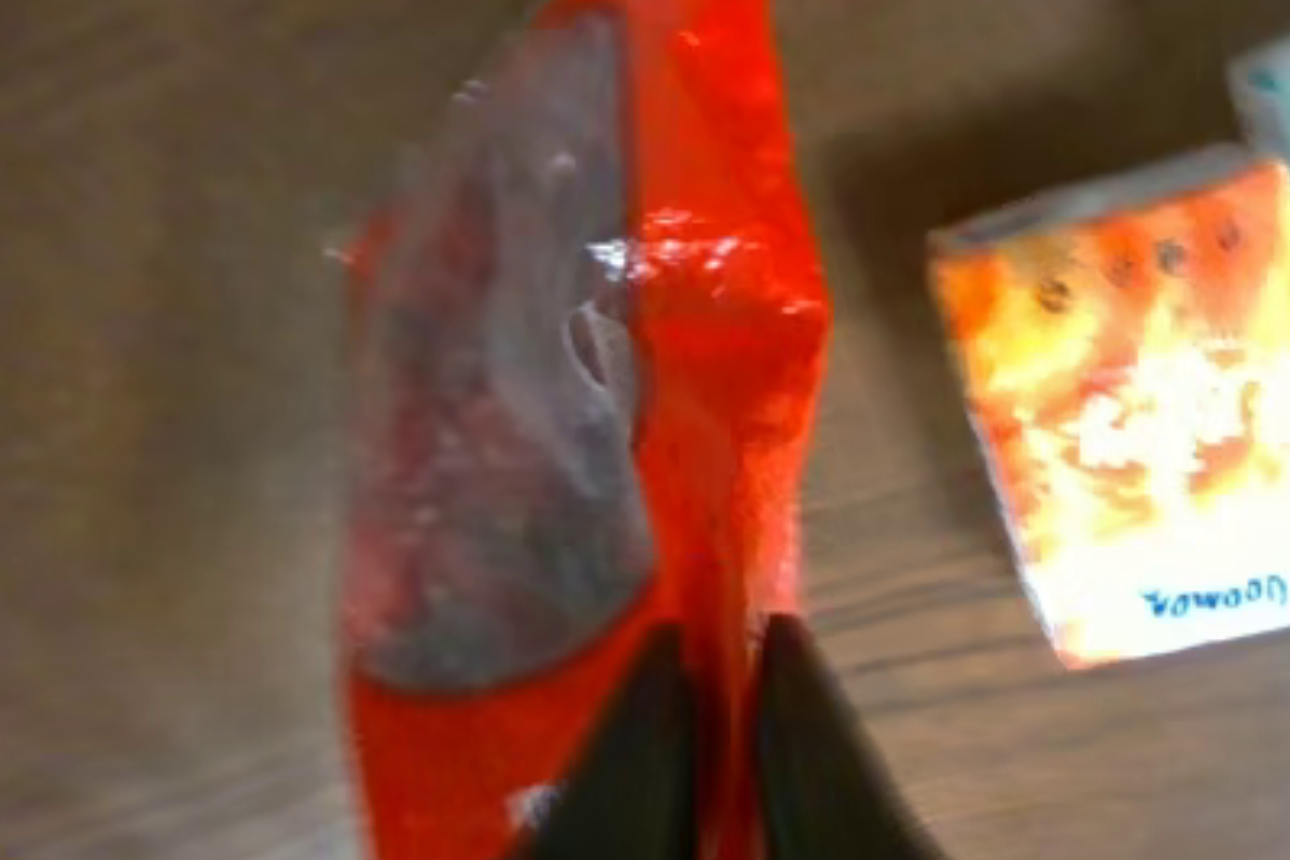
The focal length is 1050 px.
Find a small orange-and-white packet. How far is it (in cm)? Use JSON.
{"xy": [1123, 289], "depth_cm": 15.2}
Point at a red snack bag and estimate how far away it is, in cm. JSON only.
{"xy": [590, 315], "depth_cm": 14.1}
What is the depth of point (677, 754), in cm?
7.2
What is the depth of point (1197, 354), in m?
0.152
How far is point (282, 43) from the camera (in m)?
0.192
